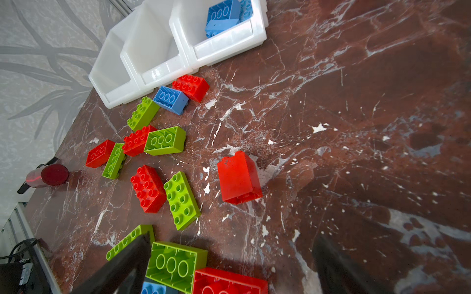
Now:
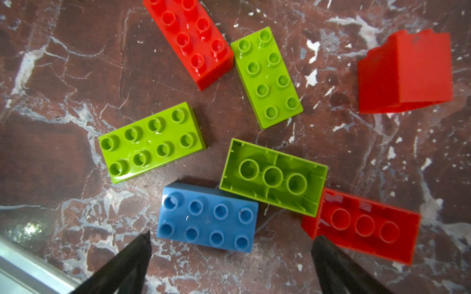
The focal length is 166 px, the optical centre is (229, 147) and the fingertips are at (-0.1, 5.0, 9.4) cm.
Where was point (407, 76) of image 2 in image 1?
[225, 183]
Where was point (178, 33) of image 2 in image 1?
[138, 191]
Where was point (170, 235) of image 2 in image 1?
out of view
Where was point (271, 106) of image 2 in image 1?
[176, 216]
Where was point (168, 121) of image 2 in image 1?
[131, 237]
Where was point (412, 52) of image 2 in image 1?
[225, 169]
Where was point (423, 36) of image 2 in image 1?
[230, 158]
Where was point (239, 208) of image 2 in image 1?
[153, 290]
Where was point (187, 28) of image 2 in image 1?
[143, 187]
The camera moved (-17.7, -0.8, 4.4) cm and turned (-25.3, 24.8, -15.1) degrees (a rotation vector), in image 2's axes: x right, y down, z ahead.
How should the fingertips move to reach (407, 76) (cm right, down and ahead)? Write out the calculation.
Same point in image 1: (225, 183)
Lens distortion: small
Without the rotation = (225, 183) rotated by (25.3, -24.8, 15.1) degrees = (146, 95)
Parallax in x = 146 − 407 = -261 px
Pixels from centre = 146 − 229 = -83 px
Depth = (focal length × move right − pixels from centre × move ahead) / parallax = (166 × (-17.7) − (-83) × 4.4) / (-261) = (-2938.2 − (-365.2)) / (-261) = -2573 / (-261) = 9.9 cm
Right of the camera ≈ 10.6 cm
Down from the camera ≈ -4.0 cm
Offset = (right, down, depth) − fingertips = (10.6, -4.0, 9.9) − (-0.1, 5.0, 9.4) = (10.7, -9.0, 0.5) cm
If I closed now, would that point be between the fingertips? no
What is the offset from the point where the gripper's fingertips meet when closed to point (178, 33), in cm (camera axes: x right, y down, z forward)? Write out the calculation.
Same point in image 1: (138, 191)
Lens distortion: small
Without the rotation = (138, 191) rotated by (25.3, -24.8, 15.1) degrees = (-1, 67)
Parallax in x = -1 − 178 = -179 px
Pixels from centre = -1 − 229 = -230 px
Depth = (focal length × move right − pixels from centre × move ahead) / parallax = (166 × (-17.7) − (-230) × 4.4) / (-179) = (-2938.2 − (-1012)) / (-179) = -1926.2 / (-179) = 10.8 cm
Right of the camera ≈ -3.3 cm
Down from the camera ≈ -7.0 cm
Offset = (right, down, depth) − fingertips = (-3.3, -7.0, 10.8) − (-0.1, 5.0, 9.4) = (-3.2, -12.0, 1.4) cm
If I closed now, would that point be between the fingertips? no
